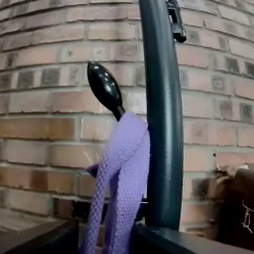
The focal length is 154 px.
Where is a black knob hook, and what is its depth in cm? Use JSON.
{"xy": [106, 88], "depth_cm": 11.1}
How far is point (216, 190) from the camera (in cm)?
31.5
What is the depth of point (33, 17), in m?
0.347
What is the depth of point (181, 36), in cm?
11.1
